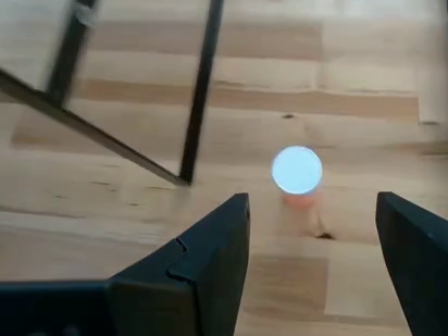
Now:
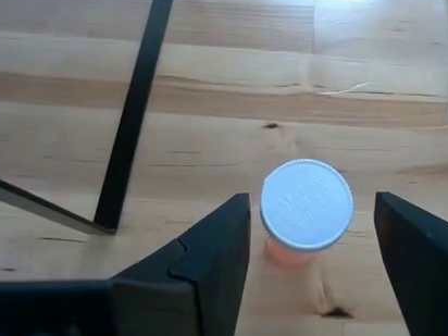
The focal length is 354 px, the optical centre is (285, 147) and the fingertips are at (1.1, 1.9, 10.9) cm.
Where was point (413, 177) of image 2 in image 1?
[387, 151]
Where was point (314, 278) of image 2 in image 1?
[312, 215]
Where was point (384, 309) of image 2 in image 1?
[358, 235]
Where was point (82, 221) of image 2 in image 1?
[172, 175]
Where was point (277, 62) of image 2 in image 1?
[294, 69]
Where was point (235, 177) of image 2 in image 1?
[265, 152]
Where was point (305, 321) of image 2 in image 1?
[304, 240]
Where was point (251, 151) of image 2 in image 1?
[275, 134]
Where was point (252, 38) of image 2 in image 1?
[277, 51]
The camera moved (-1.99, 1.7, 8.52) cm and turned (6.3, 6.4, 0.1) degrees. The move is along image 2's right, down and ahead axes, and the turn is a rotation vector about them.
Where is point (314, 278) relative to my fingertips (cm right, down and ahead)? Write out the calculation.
In image 1: (312, 215)
Lens distortion: small
With the camera's turn undone = (312, 215) rotated by (-6.3, -6.4, -0.1) degrees = (273, 256)
Disparity in x = 273 - 314 = -41 px
Pixels from centre = 273 - 285 = -12 px
Depth = (focal length × move right - pixels from centre × move ahead) / disparity = (354 × (-1.99) - (-12) × 8.52) / (-41) = (-704.46 - (-102.24)) / (-41) = -602.22 / (-41) = 14.7 cm
Right of the camera = (x - centre x) × depth / focal length = (314 - 285) × 14.7 / 354 = 1.2 cm
Down from the camera = (y - centre y) × depth / focal length = (278 - 147) × 14.7 / 354 = 5.4 cm
Offset = (right, down, depth) - fingertips = (1.2, 5.4, 14.7) - (1.1, 1.9, 10.9) = (0.1, 3.5, 3.8) cm
Between the fingers? no
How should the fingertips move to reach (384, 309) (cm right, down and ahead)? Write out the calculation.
In image 1: (358, 235)
Lens distortion: small
With the camera's turn undone = (358, 235) rotated by (-6.3, -6.4, -0.1) degrees = (319, 276)
Disparity in x = 319 - 384 = -65 px
Pixels from centre = 319 - 285 = 34 px
Depth = (focal length × move right - pixels from centre × move ahead) / disparity = (354 × (-1.99) - 34 × 8.52) / (-65) = (-704.46 - 289.68) / (-65) = -994.14 / (-65) = 15.3 cm
Right of the camera = (x - centre x) × depth / focal length = (384 - 285) × 15.3 / 354 = 4.3 cm
Down from the camera = (y - centre y) × depth / focal length = (309 - 147) × 15.3 / 354 = 7.0 cm
Offset = (right, down, depth) - fingertips = (4.3, 7.0, 15.3) - (1.1, 1.9, 10.9) = (3.2, 5.1, 4.4) cm
Between the fingers? no
